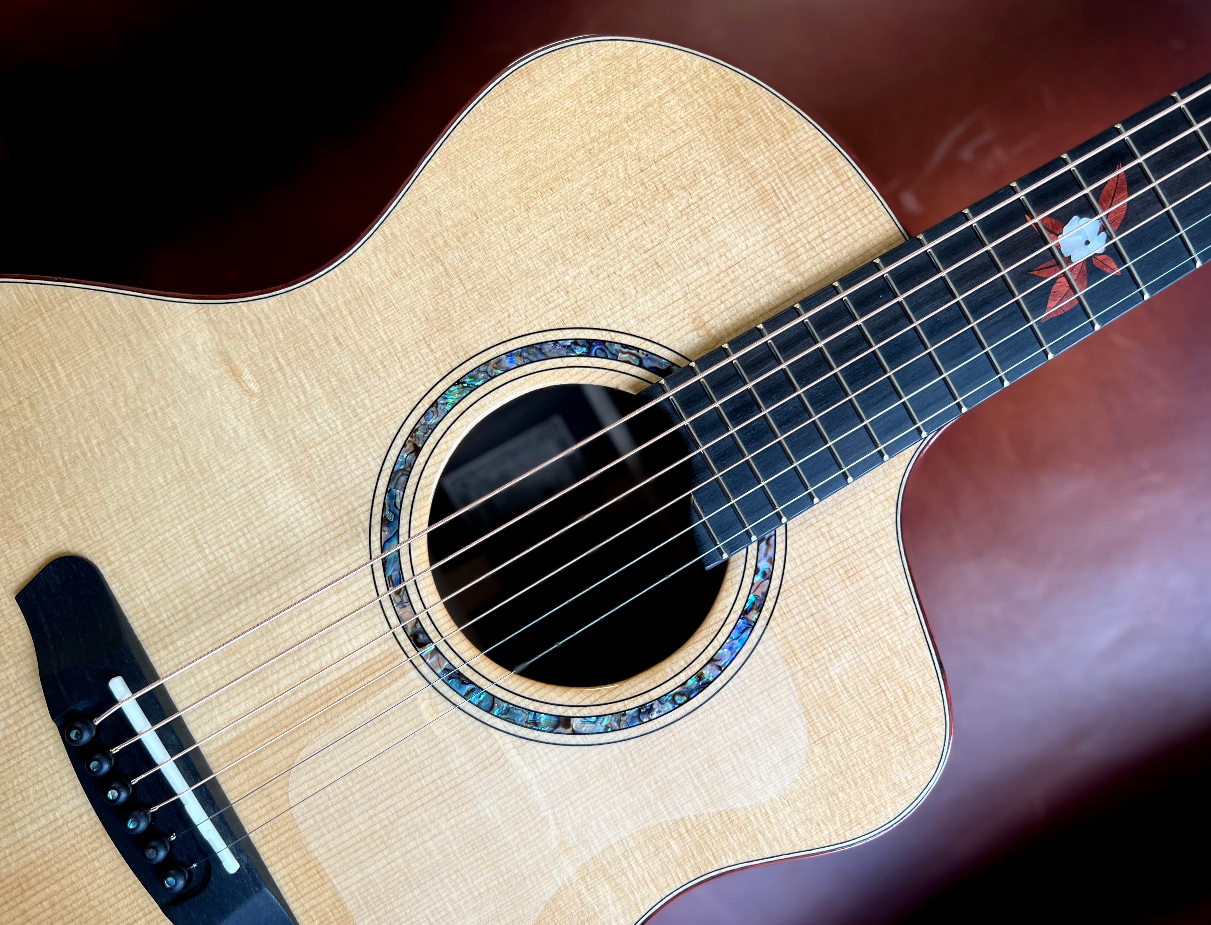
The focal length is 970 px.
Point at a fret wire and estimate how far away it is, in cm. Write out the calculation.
Position in the image: (842, 381)
Endpoints: (807, 315), (884, 458)
Size in pixels = √((884 − 807)² + (458 − 315)²) = 162 px
True size ≈ 5.5 cm
Distance = focal length × true size / size in pixels = 970 × 5.5 / 162 = 32.9 cm
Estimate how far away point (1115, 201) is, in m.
0.320
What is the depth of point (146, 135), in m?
0.390
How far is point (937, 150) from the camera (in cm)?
39.1
